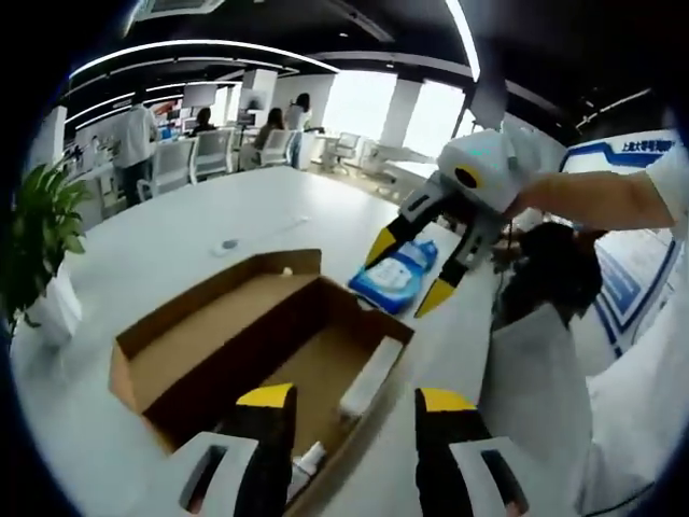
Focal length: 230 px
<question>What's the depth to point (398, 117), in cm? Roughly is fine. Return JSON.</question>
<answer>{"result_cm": 373}</answer>
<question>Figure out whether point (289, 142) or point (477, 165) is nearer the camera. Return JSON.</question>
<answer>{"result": "point (477, 165)"}</answer>
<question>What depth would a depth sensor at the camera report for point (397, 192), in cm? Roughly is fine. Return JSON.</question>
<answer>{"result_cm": 260}</answer>
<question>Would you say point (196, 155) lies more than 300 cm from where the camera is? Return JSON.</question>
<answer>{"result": false}</answer>
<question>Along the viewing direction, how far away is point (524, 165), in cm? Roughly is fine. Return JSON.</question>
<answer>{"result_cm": 12}</answer>
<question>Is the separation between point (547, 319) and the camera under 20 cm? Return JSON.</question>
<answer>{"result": false}</answer>
